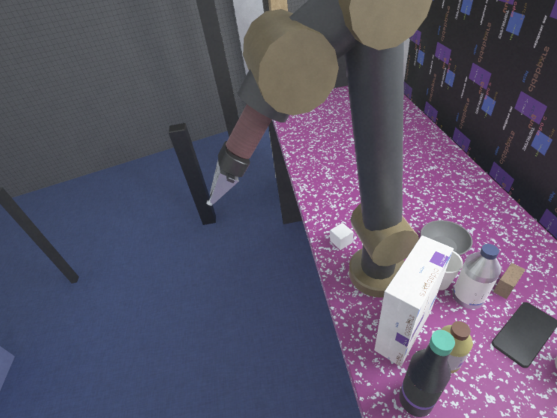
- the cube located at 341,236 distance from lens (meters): 0.878
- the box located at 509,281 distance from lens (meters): 0.719
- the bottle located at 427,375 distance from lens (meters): 0.499
